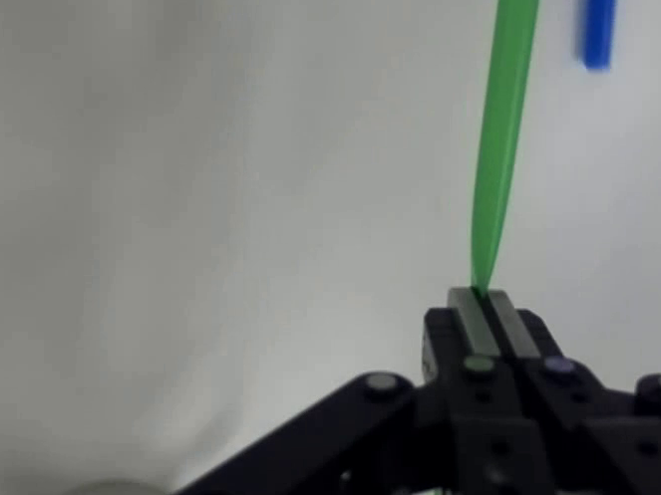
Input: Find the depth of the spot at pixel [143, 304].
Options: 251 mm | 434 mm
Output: 251 mm
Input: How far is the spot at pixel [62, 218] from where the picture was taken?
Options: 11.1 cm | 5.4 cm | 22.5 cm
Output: 22.5 cm
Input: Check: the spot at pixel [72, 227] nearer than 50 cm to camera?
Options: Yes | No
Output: Yes
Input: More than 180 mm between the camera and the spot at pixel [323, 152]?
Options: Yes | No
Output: Yes
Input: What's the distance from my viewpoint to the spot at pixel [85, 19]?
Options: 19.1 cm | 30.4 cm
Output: 19.1 cm
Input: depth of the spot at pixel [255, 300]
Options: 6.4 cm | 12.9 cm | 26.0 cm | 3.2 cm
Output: 26.0 cm
